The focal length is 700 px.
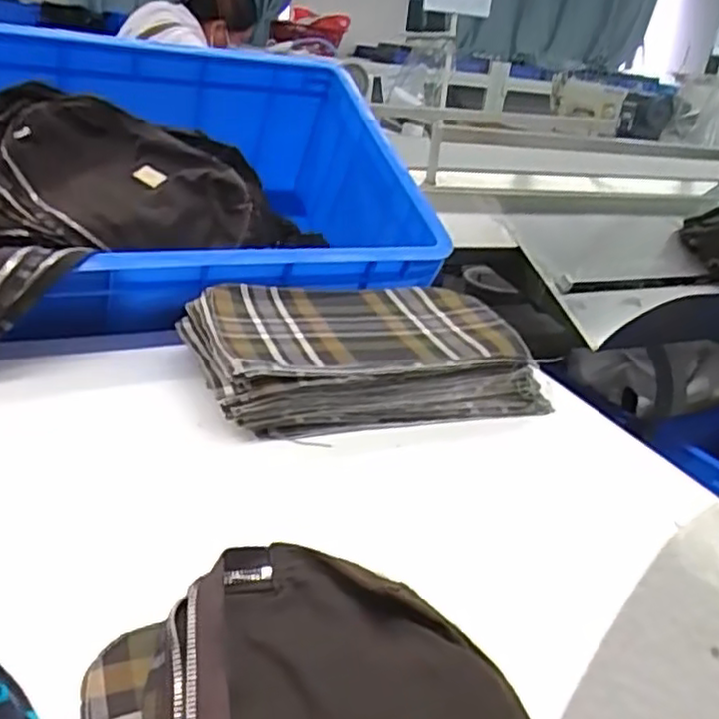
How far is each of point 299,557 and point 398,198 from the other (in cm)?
50.9

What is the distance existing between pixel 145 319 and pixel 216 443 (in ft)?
0.598

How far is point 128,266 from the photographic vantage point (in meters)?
0.581

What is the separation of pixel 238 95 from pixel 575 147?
2.260 feet

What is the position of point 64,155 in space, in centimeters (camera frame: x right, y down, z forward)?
(-29.3, -20.2, 69.7)

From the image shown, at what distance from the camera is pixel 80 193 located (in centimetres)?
68.4

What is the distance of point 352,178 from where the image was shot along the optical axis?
89.8 centimetres

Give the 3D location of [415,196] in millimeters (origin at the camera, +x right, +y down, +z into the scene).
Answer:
(61, -177, 763)

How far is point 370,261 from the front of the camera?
691mm

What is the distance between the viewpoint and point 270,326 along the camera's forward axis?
570 millimetres

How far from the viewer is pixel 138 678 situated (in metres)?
0.311

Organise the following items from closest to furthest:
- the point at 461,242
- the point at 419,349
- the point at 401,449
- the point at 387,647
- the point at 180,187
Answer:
the point at 387,647, the point at 401,449, the point at 419,349, the point at 180,187, the point at 461,242

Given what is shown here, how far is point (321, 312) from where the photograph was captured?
0.611 m

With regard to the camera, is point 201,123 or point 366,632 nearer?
point 366,632

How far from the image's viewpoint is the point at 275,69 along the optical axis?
0.843m

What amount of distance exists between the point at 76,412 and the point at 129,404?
0.039m

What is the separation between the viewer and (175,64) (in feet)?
2.613

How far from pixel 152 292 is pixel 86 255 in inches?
2.83

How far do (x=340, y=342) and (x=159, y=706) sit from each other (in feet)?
1.025

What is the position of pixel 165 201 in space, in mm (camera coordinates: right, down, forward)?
(-187, -152, 676)

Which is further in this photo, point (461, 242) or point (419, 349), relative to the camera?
point (461, 242)

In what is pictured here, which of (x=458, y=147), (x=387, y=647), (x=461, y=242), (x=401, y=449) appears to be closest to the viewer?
(x=387, y=647)

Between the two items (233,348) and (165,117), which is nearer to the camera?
(233,348)
